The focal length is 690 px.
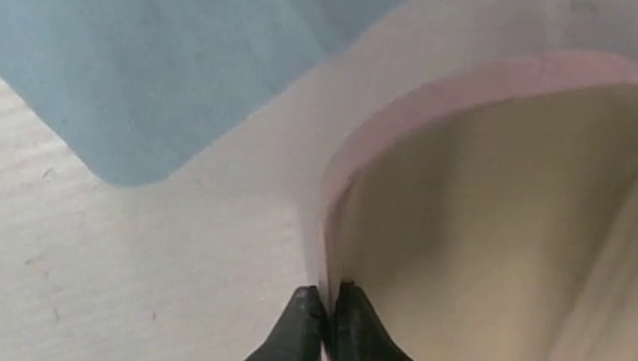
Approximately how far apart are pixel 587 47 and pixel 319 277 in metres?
0.091

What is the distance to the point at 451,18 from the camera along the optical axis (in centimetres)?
16.2

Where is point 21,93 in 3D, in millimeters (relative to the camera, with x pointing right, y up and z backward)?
(-68, 20, -158)

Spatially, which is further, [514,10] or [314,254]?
[314,254]

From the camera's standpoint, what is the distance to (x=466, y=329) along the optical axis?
17.3 centimetres

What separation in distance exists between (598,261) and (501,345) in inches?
1.31

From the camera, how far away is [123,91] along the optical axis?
0.160 m

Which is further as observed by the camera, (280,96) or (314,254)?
(314,254)

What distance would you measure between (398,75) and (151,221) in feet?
0.236

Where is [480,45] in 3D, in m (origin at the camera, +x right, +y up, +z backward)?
(0.038, 0.032, -0.166)

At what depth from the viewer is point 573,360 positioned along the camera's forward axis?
18.0 centimetres

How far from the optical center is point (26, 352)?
0.187 meters

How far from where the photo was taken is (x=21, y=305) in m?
0.181

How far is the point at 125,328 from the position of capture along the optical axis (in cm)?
18.8

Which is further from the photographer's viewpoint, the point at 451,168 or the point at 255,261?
the point at 255,261

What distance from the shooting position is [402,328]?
0.167 m

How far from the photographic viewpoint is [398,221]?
15.5cm

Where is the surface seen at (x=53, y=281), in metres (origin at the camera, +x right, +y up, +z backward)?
(-0.070, -0.026, -0.179)

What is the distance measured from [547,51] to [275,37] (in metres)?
0.066

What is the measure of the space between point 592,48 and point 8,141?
14.2 centimetres

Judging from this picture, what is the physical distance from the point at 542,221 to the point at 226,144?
7.8 cm
